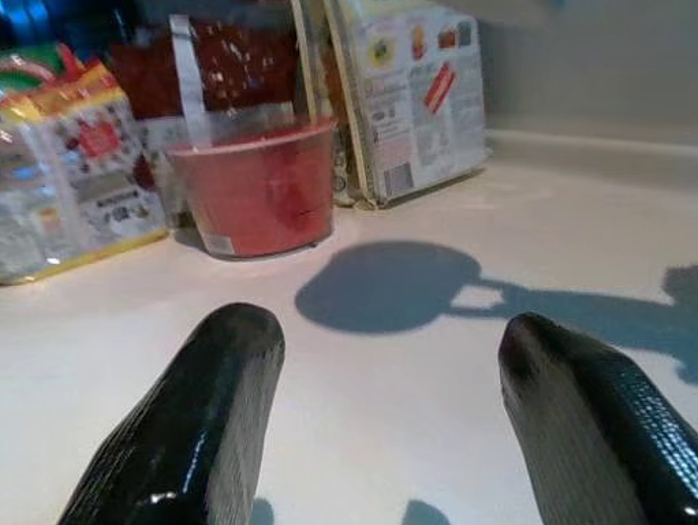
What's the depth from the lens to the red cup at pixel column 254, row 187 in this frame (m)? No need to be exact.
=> 0.39
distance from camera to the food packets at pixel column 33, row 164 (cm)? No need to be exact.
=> 41
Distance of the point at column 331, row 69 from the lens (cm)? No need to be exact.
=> 46
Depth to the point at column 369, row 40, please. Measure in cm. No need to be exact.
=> 43
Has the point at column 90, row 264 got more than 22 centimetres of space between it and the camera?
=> yep
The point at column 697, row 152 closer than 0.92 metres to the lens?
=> yep
